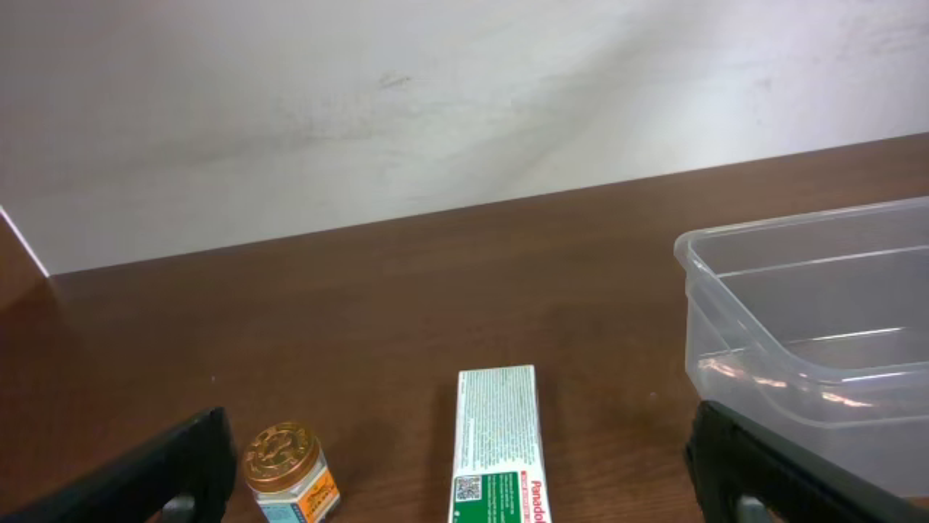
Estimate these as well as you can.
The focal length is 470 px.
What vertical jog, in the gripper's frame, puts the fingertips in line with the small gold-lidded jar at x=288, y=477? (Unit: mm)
down 130
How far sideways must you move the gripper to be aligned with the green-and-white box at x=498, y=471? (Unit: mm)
right 18
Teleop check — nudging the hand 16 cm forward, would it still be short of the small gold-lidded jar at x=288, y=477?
no
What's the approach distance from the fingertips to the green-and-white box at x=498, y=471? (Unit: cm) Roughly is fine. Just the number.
10
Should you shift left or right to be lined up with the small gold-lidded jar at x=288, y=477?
left
